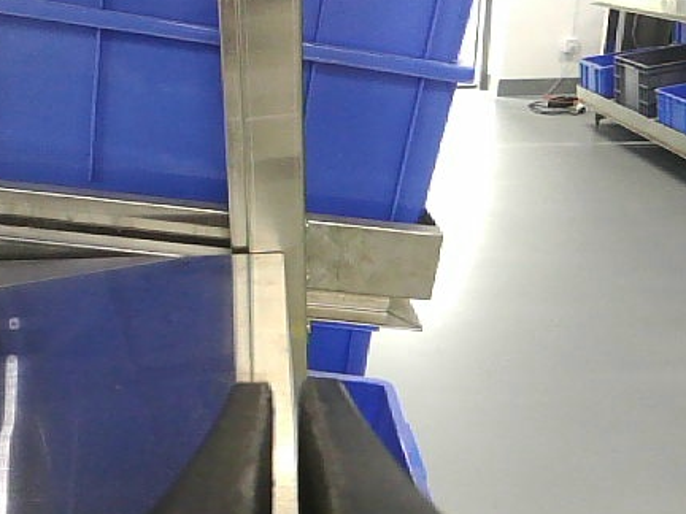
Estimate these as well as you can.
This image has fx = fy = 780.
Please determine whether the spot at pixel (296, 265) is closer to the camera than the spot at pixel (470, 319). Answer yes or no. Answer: yes
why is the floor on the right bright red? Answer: It's not red, it's grey.
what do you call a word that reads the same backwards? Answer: A word that reads the same backwards is called a palindrome.
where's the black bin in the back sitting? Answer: It's on the low shelf at the upper right, next to blue bins.
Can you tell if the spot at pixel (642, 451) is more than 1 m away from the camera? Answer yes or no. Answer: yes
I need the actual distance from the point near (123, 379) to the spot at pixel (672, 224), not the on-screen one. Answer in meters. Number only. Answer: 2.99
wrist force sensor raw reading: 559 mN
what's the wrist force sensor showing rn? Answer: The wrist force sensor reads 559 mN.
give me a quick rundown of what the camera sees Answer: A metal post and rails with large blue panels or bins on the left, dark gripper fingers at the bottom, and an open grey floor with a shelf of bins at the far right.
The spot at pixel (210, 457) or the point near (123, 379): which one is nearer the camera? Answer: spot at pixel (210, 457)
